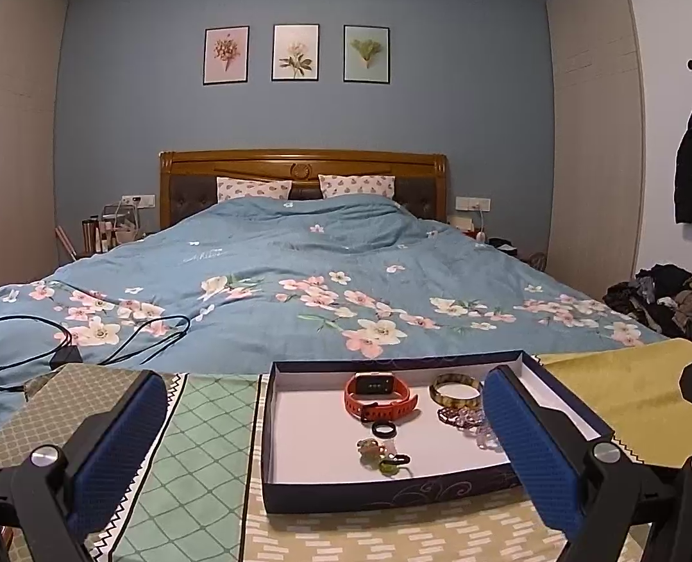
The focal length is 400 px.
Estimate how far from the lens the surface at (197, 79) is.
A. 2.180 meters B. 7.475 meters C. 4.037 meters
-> A
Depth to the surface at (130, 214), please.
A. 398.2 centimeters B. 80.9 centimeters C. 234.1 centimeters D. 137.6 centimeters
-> C
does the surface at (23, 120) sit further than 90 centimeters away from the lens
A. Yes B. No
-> A
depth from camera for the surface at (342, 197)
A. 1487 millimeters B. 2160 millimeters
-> B
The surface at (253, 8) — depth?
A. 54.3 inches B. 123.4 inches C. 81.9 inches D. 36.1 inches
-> C
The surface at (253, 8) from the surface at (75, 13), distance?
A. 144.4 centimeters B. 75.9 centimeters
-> A
